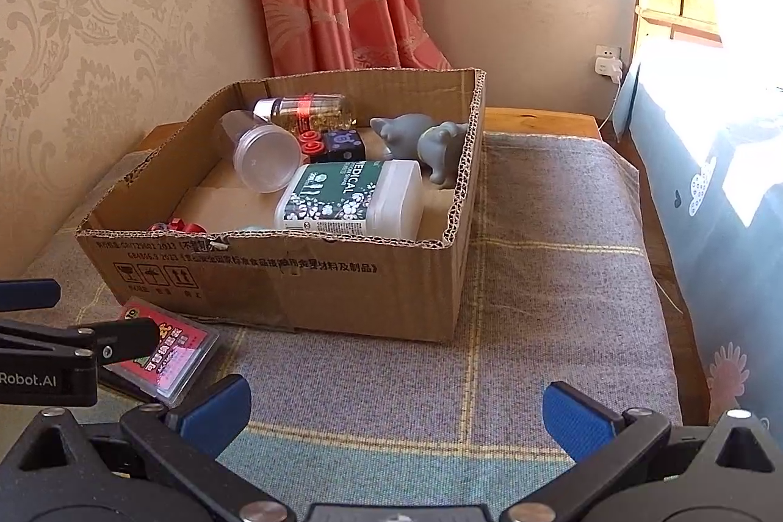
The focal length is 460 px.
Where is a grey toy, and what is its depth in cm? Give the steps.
Pixel: (439, 145)
Endpoints: (431, 182), (445, 121)
Size in the image = √((445 − 431)² + (182 − 121)²) = 63 px
True size ≈ 4.6 cm
Depth = focal length × true size / size in the image = 460 × 4.6 / 63 = 33.6 cm
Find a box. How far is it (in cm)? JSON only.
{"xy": [256, 278], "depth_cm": 24.3}
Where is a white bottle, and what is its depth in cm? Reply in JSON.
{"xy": [351, 198], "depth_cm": 26.9}
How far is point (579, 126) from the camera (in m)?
0.43
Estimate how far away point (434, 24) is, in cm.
126.8
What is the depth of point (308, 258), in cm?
22.4
